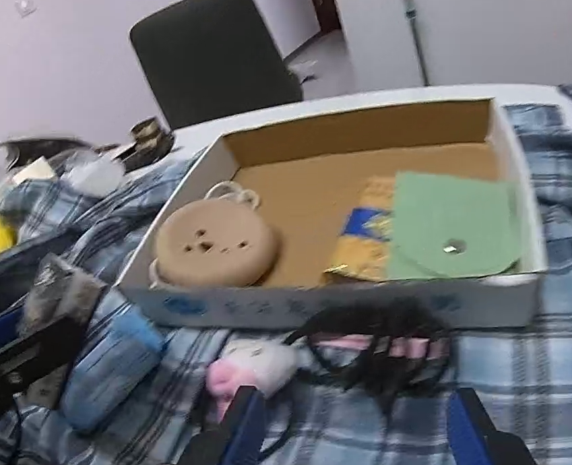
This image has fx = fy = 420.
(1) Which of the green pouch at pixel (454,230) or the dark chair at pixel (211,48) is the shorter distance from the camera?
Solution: green pouch
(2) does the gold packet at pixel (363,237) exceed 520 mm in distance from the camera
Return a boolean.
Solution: False
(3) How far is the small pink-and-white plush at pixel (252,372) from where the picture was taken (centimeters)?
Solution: 18
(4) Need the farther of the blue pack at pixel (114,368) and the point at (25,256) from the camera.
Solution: point at (25,256)
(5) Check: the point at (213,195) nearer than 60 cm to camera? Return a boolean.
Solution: True
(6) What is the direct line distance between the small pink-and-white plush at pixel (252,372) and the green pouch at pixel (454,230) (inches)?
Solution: 5
